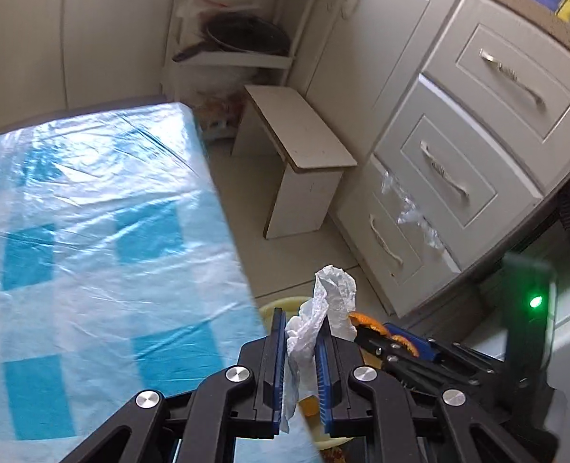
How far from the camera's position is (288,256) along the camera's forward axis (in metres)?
0.76

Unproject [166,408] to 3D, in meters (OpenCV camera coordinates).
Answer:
(-0.032, 0.047, 0.063)

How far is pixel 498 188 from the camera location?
382mm

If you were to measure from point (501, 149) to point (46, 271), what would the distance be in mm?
586

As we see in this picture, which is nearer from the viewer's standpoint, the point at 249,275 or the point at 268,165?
the point at 249,275

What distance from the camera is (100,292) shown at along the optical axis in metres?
0.17

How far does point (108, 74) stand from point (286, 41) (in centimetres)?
59.6

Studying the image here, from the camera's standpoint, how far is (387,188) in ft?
1.92

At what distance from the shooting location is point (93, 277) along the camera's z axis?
175 mm

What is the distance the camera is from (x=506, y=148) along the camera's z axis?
0.35 m

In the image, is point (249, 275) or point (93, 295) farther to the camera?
point (249, 275)

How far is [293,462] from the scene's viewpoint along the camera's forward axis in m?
0.13

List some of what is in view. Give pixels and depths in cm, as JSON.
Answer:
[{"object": "checked tablecloth", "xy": [60, 243], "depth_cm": 18.0}, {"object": "crumpled white tissue", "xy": [325, 305], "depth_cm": 11.6}]

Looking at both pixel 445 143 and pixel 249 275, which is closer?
pixel 445 143

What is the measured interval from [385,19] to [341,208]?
49.4cm

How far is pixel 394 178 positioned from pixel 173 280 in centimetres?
52.1

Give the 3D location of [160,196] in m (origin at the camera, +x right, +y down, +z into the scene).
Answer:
(-0.106, -0.031, 0.233)

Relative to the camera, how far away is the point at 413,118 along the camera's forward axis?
0.51 metres
